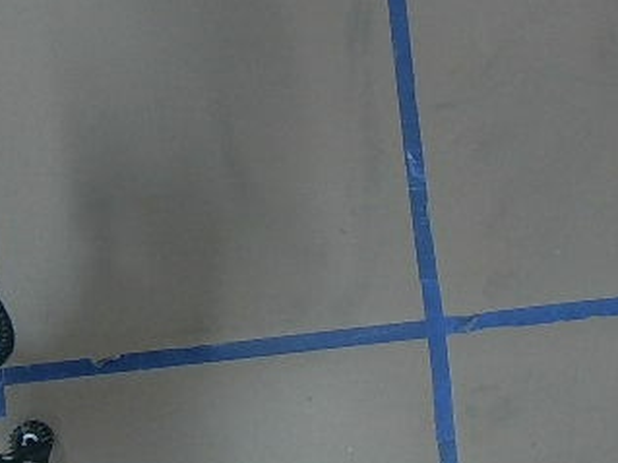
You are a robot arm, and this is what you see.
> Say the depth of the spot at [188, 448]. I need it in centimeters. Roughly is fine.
The spot at [188, 448] sits about 50cm away.
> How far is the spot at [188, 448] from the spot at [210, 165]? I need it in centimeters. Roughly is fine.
That's roughly 16cm.
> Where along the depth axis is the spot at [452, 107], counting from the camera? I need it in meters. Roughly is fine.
That's 0.49m.
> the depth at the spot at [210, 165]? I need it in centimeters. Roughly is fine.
Roughly 50cm.
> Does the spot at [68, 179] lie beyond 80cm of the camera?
no
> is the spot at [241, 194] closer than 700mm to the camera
yes
